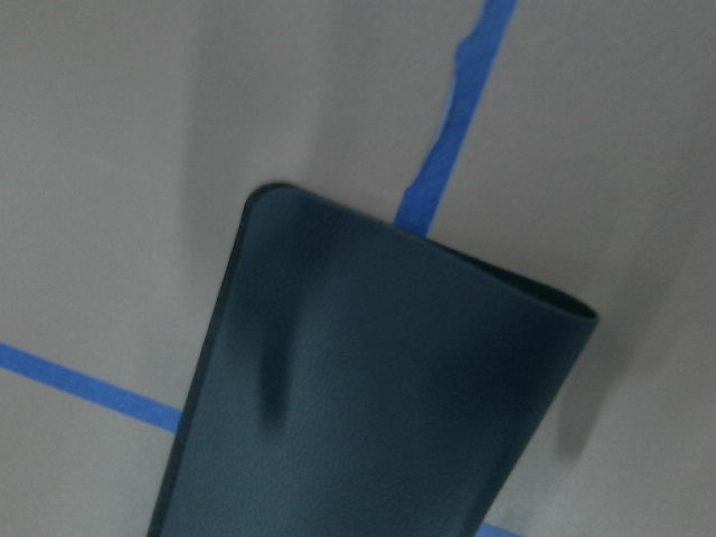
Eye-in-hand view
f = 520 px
Query: I'd like the distance from the camera to point (245, 378). A rough figure will do.
Result: 16cm
Query: How far from the camera would you say point (525, 358) is? A rough figure will do.
Result: 14cm
Query: Camera distance of point (577, 126)? A rough figure will do.
Result: 13cm
Query: what's the real distance point (577, 126) to point (387, 431)
A rough figure will do.
Result: 10cm
Query: Let me check the distance from point (465, 339) to point (245, 378). A rough figure will do.
Result: 7cm
Query: Please tell me the depth of point (479, 173) as seen from the camera. A rough figure will do.
Result: 14cm
Query: If I'm looking through this camera, how far away is point (387, 431)? A rough figure will do.
Result: 15cm
Query: Let me know whether point (161, 248) is farther from the camera than 7cm.
Result: yep
